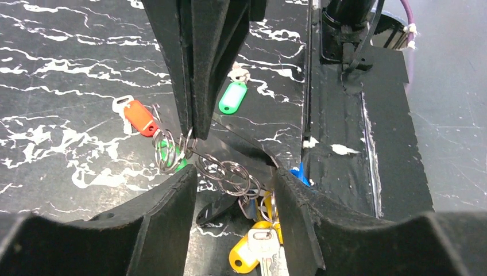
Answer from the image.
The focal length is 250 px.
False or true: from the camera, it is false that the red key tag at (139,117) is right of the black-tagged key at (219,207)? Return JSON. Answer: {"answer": "true"}
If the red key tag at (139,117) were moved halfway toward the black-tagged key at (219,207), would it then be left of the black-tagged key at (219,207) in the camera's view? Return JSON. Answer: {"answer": "yes"}
